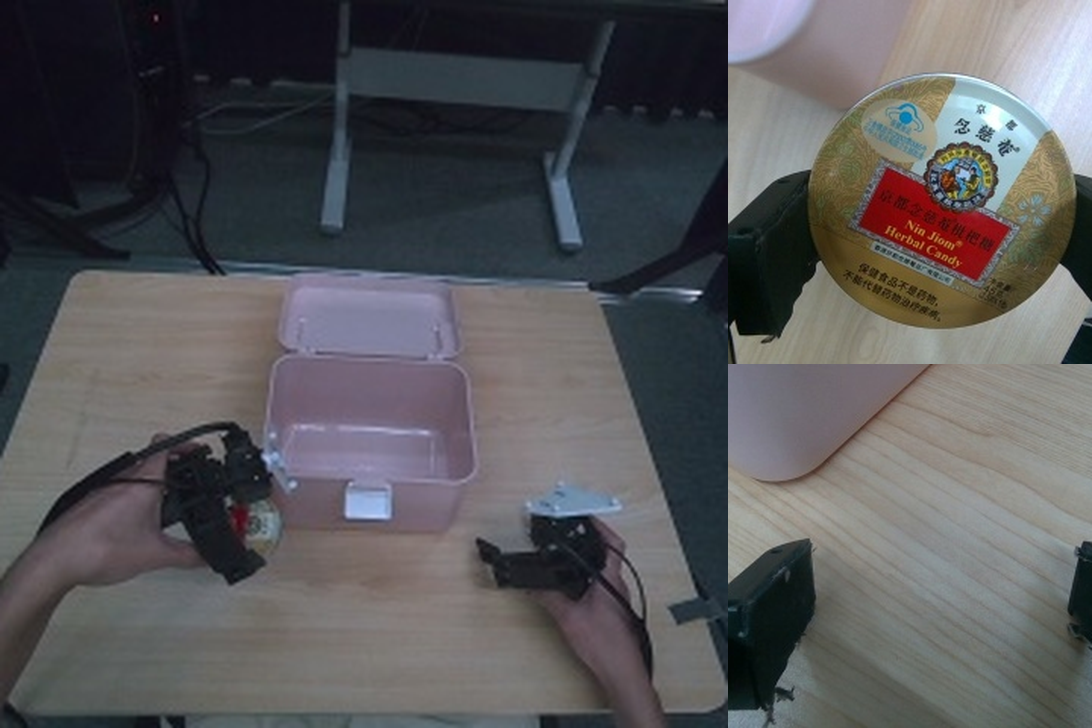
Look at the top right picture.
- How far should the jaws open to grab the candy tin @ (942,199), in mm?
= 69
- i need the depth for the candy tin @ (942,199)
In mm, please.
= 83
